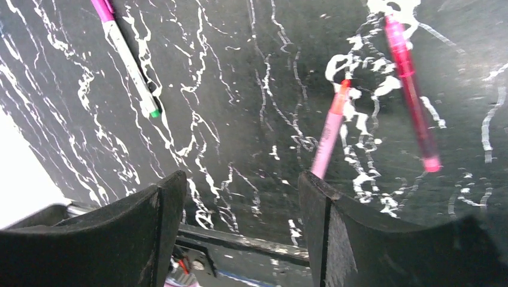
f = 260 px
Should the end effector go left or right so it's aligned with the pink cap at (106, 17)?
Left, that's it.
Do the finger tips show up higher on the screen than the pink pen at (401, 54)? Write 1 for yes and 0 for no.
0.
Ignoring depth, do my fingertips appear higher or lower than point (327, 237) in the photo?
In the photo, the fingertips appear higher than point (327, 237).
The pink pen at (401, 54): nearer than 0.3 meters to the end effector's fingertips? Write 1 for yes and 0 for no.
1
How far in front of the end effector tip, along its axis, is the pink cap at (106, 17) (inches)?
Still 6.6 inches.
